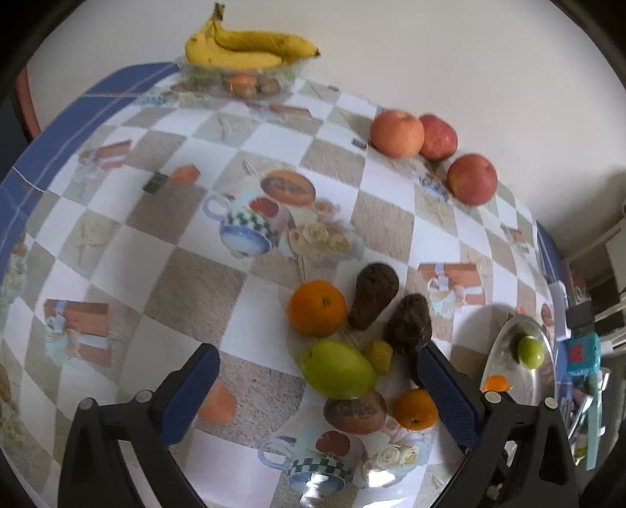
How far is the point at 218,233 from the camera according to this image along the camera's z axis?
0.597ft

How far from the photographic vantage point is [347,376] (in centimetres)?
13.5

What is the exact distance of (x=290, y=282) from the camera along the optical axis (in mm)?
184

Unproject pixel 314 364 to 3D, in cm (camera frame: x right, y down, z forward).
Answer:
(-0.2, 5.3, 13.6)

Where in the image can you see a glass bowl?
(242, 78)

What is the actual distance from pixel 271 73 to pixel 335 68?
14.5 centimetres

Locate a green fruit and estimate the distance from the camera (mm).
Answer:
(338,369), 134 mm

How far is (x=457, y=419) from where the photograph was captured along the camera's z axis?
63 millimetres

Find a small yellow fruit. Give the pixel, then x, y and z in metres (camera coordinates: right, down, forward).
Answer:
(379, 357), at (0.044, 0.058, 0.158)

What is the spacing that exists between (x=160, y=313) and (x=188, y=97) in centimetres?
31.1

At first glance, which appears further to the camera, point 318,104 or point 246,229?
point 318,104

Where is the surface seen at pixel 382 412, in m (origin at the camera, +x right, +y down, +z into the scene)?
(0.051, 0.108, 0.162)

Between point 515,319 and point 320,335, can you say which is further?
point 515,319

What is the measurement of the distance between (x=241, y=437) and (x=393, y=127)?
0.34m

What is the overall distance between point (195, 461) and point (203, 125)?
326 mm

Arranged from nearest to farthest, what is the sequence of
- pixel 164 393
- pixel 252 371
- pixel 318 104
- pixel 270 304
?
pixel 164 393 → pixel 252 371 → pixel 270 304 → pixel 318 104

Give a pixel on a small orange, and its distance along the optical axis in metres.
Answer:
(415, 408), 0.143 metres

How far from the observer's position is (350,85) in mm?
319

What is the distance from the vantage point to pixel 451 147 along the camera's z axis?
0.907 ft

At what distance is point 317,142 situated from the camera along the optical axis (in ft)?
0.81

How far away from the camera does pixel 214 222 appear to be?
18.4 cm
